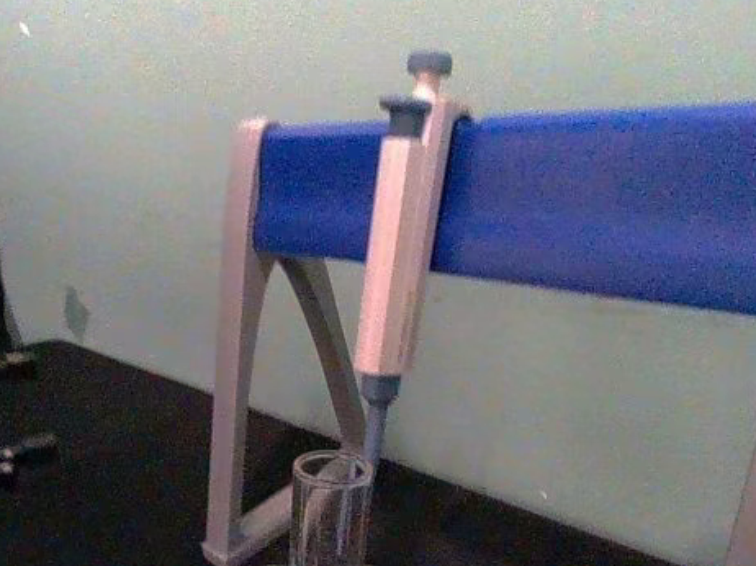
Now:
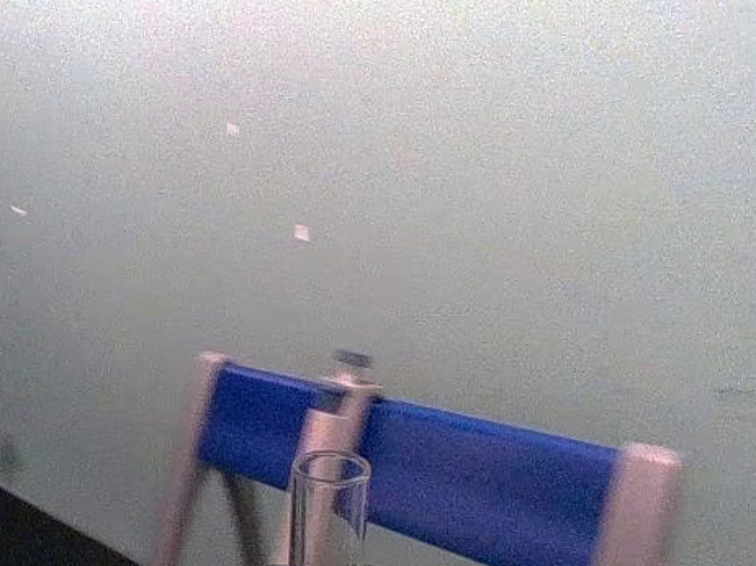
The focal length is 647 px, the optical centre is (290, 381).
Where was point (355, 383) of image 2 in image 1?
[435, 96]
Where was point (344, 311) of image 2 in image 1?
[409, 52]
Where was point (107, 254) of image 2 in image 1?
[127, 54]
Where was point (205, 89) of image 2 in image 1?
out of view
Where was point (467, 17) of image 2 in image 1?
out of view
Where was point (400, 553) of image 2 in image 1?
[499, 337]
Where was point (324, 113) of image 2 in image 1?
out of view
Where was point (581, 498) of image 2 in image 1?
out of view
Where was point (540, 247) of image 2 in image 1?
out of view
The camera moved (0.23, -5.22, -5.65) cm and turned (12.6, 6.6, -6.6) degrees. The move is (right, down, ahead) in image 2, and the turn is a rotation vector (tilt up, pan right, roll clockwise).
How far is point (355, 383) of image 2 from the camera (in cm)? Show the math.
In image 1: (435, 96)
Lens distortion: small
Corrected for the turn = (435, 96) rotated by (-12.6, -6.6, 6.6) degrees = (373, 269)
Parallax in y = 269 - 383 = -114 px
Pixels from centre = 269 - 381 = -112 px
Depth = (focal length * move down - pixels from centre * move ahead) / parallax = (647 * (-5.22) - (-112) * (-5.65)) / (-114) = (-3377.34 - 632.8) / (-114) = -4010.14 / (-114) = 35.2 cm
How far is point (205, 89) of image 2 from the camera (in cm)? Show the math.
In image 1: out of view, so can't triangulate
Depth: about 56.6 cm
